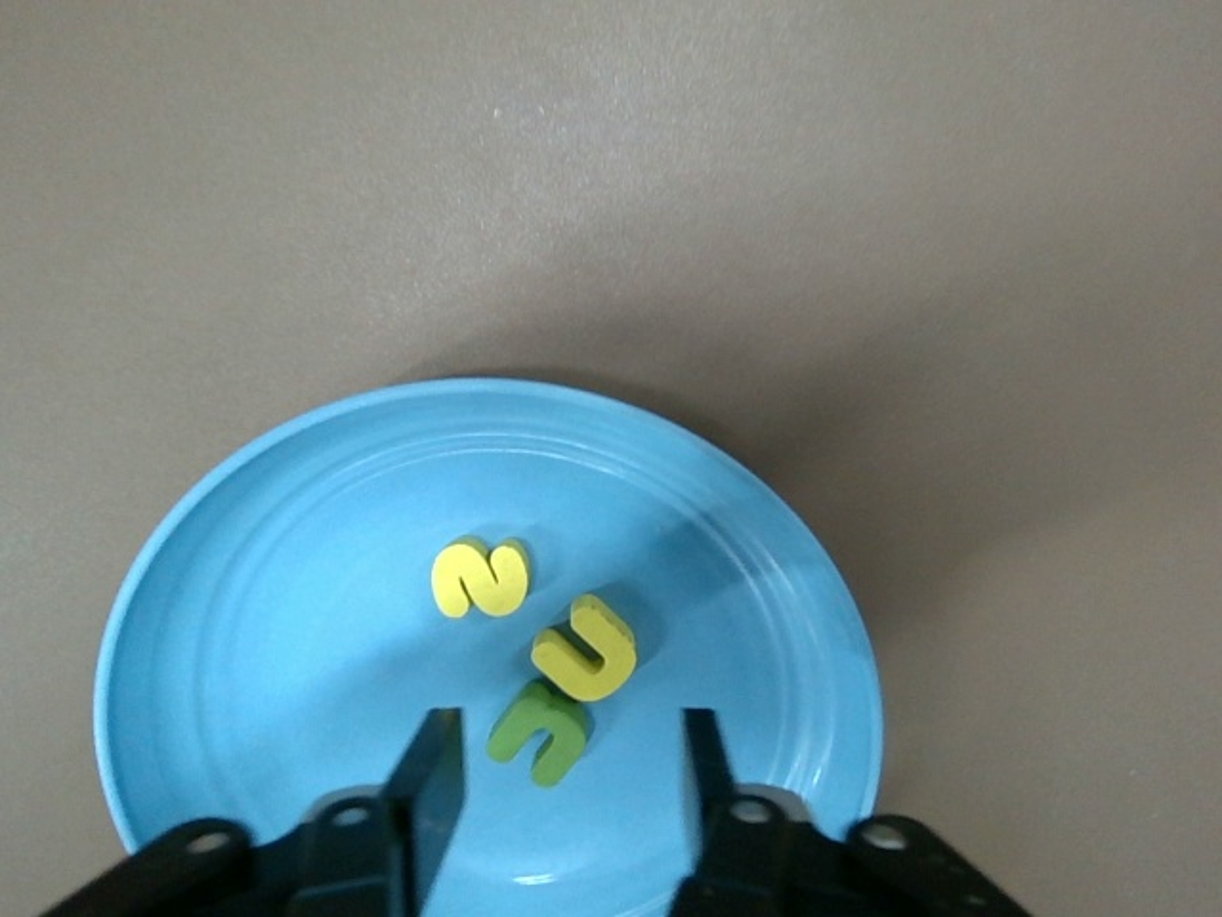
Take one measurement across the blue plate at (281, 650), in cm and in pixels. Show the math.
Physical size ≈ 18.5 cm
Edges: (104, 643), (870, 652)
Size in the image = √((870 - 104)² + (652 - 643)²) = 766 px
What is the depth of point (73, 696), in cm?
21.1
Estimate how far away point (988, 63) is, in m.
0.172
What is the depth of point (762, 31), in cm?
17.0
